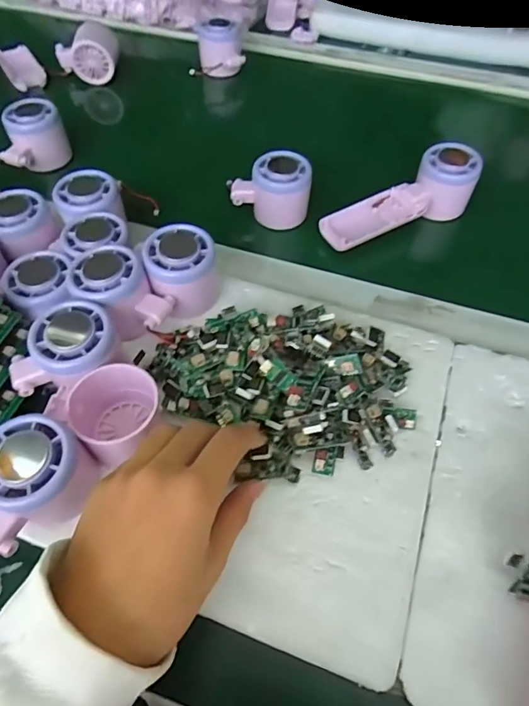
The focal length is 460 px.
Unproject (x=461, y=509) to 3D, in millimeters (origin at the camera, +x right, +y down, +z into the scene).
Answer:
(130, 103, 305)

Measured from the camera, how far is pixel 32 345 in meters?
0.306

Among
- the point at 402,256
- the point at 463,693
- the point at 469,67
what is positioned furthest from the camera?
the point at 469,67

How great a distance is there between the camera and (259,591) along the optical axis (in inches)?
10.97

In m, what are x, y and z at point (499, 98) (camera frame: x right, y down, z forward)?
(0.304, -0.328, 0.599)

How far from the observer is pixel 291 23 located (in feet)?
2.265

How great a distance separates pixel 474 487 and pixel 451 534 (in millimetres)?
36

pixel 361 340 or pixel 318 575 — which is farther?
pixel 361 340

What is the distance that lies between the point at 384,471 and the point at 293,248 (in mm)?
264

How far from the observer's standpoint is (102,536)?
22.6 centimetres

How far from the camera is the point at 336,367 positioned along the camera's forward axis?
0.325 m

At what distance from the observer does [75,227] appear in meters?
0.384

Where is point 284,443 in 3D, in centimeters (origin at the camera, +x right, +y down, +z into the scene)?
(1.4, 6.1, 31.2)

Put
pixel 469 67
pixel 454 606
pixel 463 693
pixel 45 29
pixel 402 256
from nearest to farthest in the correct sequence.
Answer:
pixel 463 693
pixel 454 606
pixel 402 256
pixel 469 67
pixel 45 29

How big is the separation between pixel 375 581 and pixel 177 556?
0.442 ft

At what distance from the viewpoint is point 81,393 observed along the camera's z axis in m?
0.306

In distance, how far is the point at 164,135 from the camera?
2.222 feet

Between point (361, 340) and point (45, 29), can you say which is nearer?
point (361, 340)

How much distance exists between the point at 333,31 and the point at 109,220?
0.518 m

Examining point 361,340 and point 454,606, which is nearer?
point 454,606

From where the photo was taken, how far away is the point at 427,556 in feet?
0.961

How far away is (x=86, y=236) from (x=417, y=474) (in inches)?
12.35

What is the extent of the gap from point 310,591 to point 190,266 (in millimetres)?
235
